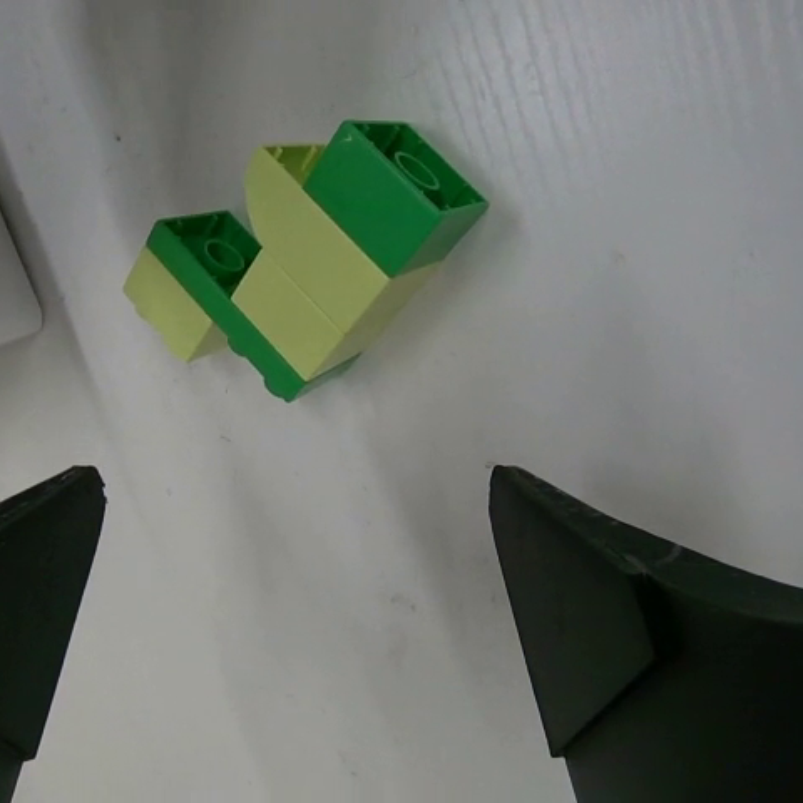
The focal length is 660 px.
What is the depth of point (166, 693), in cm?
32.4
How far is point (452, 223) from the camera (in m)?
0.150
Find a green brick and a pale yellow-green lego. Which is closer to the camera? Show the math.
Green brick: at (387, 188), depth ≈ 14.3 cm
Pale yellow-green lego: at (156, 293), depth ≈ 19.2 cm
Comparison: 14.3 < 19.2
Closer: green brick
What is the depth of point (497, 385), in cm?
17.7
